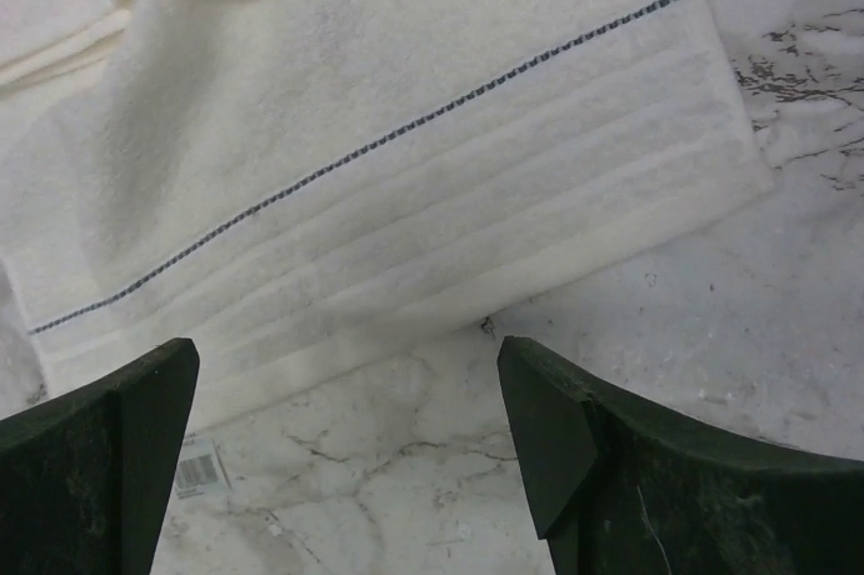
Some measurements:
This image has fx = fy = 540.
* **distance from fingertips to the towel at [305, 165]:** 84 millimeters.
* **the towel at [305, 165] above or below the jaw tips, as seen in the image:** Above.
